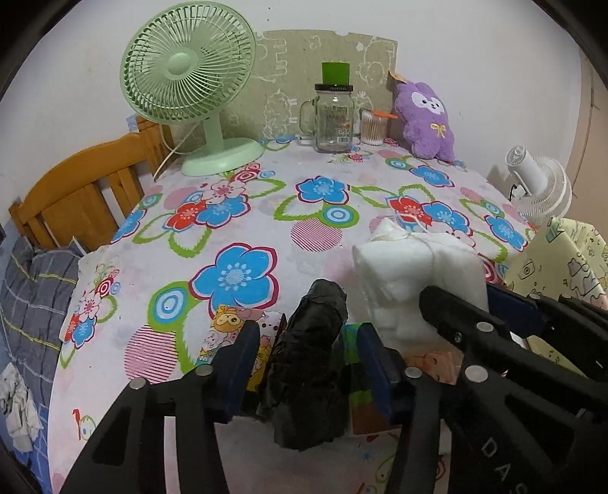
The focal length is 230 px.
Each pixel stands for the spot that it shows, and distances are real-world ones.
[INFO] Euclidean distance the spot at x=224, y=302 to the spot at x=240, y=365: 11.0 cm
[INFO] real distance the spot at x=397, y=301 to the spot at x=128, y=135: 64.4 cm
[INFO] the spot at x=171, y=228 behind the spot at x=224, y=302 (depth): 7.6 cm
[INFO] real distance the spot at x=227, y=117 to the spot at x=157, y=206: 29.5 cm
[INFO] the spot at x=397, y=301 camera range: 11.5 cm
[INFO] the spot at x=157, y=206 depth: 30.3 cm
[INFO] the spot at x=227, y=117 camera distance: 44.5 cm
